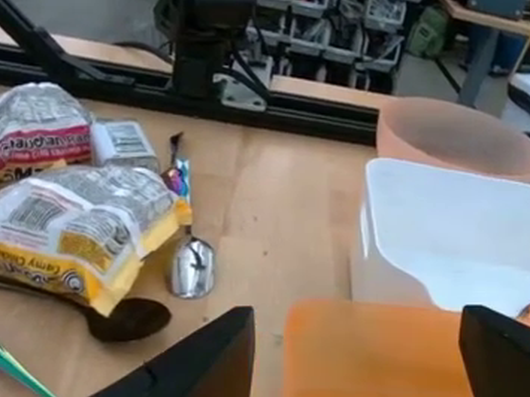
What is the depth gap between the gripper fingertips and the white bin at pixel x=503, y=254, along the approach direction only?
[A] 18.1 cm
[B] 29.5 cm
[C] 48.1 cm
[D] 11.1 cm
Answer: [B]
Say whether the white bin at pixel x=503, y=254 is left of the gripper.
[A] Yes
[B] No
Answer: [B]
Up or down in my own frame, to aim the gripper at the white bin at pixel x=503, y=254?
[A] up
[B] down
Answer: [B]
